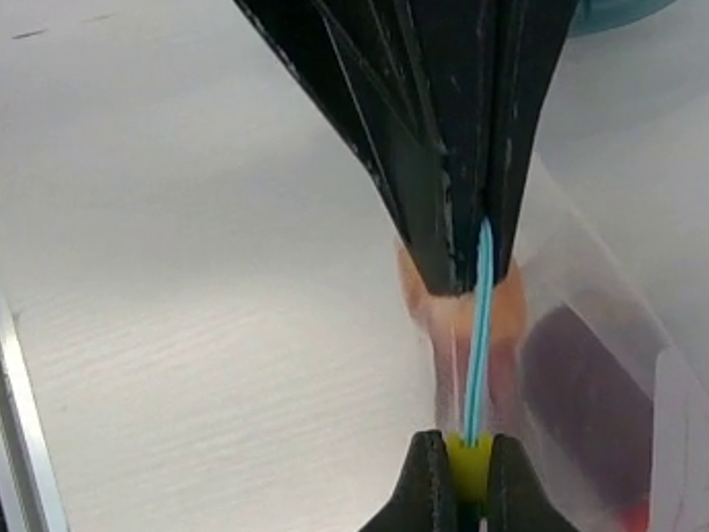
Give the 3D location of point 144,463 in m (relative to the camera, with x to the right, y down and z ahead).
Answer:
(-0.096, 0.092, 0.383)

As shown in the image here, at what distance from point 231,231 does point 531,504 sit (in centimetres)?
31.6

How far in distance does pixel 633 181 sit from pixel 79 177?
0.270m

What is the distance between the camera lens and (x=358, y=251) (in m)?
0.394

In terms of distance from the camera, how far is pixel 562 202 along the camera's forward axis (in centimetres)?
38.8

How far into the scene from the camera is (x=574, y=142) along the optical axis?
39.4 cm

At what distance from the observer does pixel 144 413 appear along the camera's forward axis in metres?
0.388

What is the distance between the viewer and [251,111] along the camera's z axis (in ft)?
1.368

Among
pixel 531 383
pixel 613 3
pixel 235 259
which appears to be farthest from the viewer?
pixel 235 259

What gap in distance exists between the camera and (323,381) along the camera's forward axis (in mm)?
381

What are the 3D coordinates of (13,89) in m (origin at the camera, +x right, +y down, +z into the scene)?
(-0.165, -0.085, 0.434)

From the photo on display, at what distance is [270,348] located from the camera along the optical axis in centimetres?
38.8

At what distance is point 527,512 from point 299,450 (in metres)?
0.285

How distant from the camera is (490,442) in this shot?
0.134 meters

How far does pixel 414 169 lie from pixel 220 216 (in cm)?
26.9

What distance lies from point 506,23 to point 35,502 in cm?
34.1

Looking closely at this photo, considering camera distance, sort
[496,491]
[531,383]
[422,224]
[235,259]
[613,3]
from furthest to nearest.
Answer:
[235,259] → [531,383] → [613,3] → [422,224] → [496,491]

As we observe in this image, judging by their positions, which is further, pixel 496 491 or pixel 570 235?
pixel 570 235

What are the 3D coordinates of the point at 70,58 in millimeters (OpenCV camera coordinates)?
(-137, -101, 435)

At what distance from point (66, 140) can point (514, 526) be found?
377 millimetres

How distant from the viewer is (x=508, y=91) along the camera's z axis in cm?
13.4

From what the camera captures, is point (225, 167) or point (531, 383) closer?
point (531, 383)

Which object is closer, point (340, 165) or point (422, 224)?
point (422, 224)
